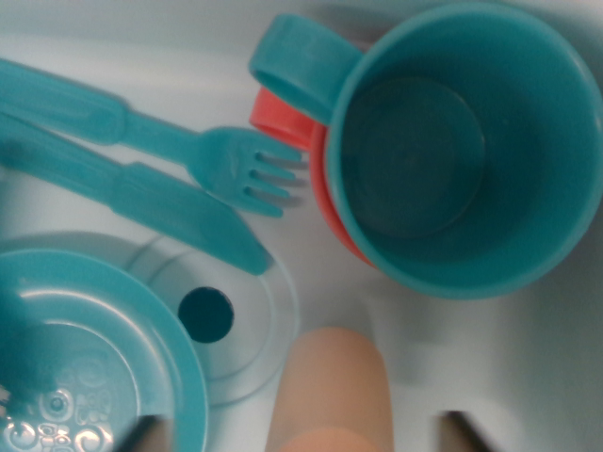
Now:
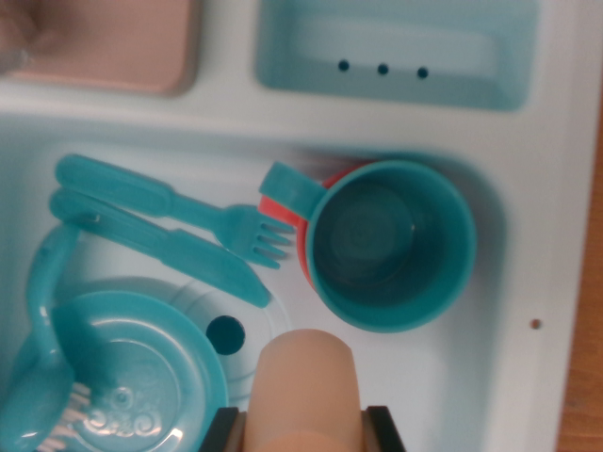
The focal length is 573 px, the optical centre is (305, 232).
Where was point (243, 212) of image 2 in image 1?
[229, 136]
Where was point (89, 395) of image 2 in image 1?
[7, 401]
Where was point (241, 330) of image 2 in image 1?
[228, 309]
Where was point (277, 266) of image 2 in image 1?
[279, 213]
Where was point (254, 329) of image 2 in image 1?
[247, 306]
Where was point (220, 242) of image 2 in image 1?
[196, 181]
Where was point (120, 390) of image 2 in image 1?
[54, 393]
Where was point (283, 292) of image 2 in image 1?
[287, 253]
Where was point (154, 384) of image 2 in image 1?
[104, 385]
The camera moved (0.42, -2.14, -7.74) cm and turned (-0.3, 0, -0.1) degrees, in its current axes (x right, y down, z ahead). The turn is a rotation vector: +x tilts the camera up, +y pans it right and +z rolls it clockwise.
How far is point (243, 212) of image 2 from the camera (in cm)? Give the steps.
In image 1: (229, 136)
Lens distortion: small
Corrected for the turn = (229, 136) rotated by (0.3, 0, 0.1) degrees = (229, 133)
Shift in y = 133 − 212 = -79 px
Pixels from centre = 133 − 232 = -99 px
Depth = (focal length × move down − pixels from centre × move ahead) / shift = (573 × (-2.14) − (-99) × (-7.74)) / (-79) = (-1226.22 − 766.26) / (-79) = -1992.48 / (-79) = 25.2 cm
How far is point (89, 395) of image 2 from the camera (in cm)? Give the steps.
In image 1: (7, 401)
Lens distortion: small
Corrected for the turn = (7, 401) rotated by (0.3, 0, 0.1) degrees = (7, 397)
Shift in x = 7 − 89 = -82 px
Pixels from centre = 7 − 305 = -298 px
Depth = (focal length × move right − pixels from centre × move ahead) / shift = (573 × 0.42 − (-298) × (-7.74)) / (-82) = (240.66 − 2306.52) / (-82) = -2065.86 / (-82) = 25.2 cm
